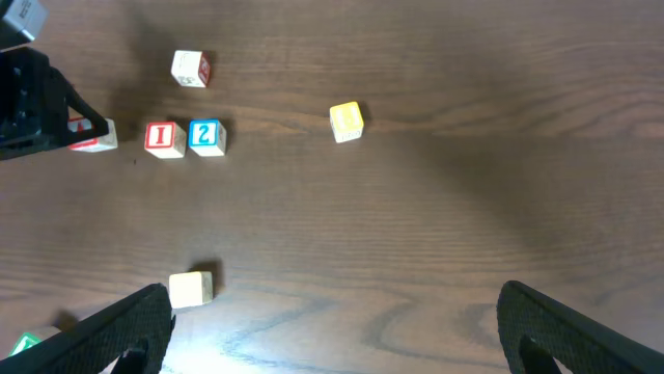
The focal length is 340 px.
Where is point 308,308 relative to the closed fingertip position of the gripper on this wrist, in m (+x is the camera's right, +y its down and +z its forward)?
(-0.020, 0.088, 0.242)

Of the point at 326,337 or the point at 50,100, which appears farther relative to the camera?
the point at 326,337

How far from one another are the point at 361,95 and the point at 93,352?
0.365 metres

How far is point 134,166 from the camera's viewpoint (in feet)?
1.233

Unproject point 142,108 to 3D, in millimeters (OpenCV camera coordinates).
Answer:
(-219, -90, 393)

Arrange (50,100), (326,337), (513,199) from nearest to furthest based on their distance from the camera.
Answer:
(50,100) < (326,337) < (513,199)

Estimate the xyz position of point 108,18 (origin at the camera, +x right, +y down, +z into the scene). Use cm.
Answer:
(-28.1, -21.3, 42.5)

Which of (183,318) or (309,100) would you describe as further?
(309,100)

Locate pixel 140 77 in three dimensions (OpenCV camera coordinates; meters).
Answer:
(-0.227, -0.130, 0.404)

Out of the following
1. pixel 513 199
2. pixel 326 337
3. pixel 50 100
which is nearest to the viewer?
pixel 50 100

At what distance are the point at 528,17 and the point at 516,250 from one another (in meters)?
0.292

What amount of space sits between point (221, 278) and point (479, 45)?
15.84 inches

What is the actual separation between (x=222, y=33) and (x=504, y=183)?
1.237ft

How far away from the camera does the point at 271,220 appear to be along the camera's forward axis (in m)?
0.359

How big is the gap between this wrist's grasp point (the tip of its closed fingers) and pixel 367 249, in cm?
26.0

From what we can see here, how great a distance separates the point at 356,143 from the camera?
0.379 m

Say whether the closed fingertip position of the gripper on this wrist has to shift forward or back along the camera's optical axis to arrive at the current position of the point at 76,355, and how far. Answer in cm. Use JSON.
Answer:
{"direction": "back", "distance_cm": 3.1}

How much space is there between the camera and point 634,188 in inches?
14.21

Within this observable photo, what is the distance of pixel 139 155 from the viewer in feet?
1.244

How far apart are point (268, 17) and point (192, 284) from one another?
0.326 m

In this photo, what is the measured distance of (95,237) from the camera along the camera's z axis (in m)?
0.357

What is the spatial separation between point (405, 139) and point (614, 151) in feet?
0.767

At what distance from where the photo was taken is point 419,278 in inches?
13.46

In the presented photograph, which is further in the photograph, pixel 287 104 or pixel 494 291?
pixel 287 104

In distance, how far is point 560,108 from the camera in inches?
15.18

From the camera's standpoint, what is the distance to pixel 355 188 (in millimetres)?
366

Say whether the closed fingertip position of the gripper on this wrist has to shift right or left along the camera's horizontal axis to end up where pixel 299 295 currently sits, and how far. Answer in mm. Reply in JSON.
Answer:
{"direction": "left", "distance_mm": 30}
